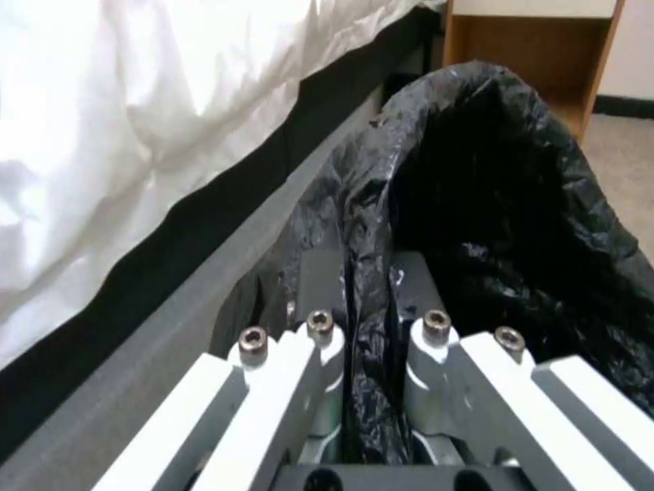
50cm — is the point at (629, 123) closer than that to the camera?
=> no
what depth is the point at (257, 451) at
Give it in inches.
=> about 2.4in
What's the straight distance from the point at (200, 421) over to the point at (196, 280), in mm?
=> about 382mm
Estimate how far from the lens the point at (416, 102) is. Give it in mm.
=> about 143mm
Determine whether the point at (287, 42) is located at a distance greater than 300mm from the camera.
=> yes
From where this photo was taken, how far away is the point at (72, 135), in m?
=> about 0.238m
